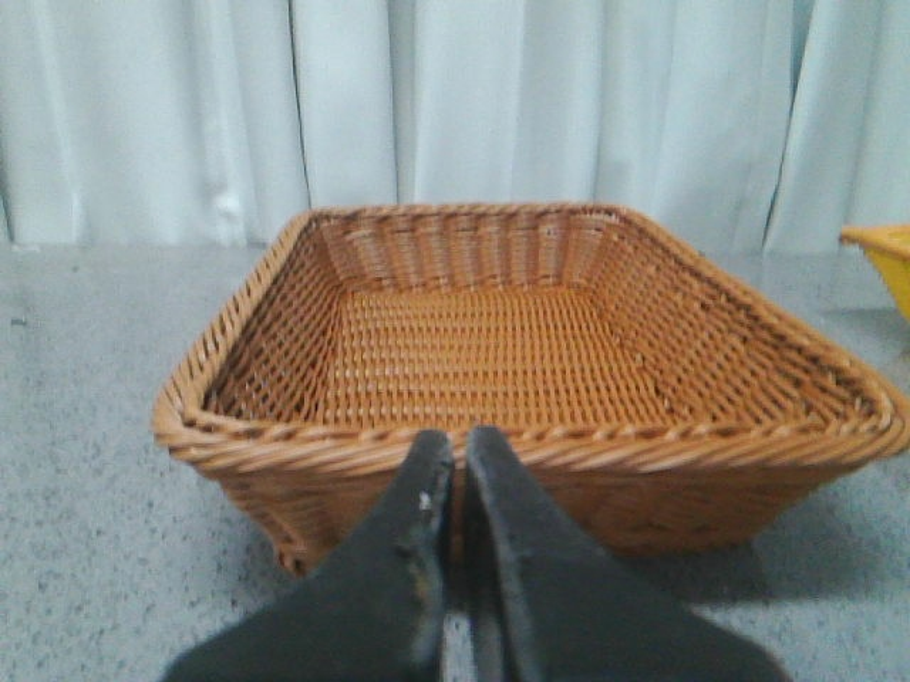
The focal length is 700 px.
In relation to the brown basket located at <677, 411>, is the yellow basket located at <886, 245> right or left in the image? right
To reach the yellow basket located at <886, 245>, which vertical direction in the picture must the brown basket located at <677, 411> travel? up
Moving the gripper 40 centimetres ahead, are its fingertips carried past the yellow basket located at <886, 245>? yes
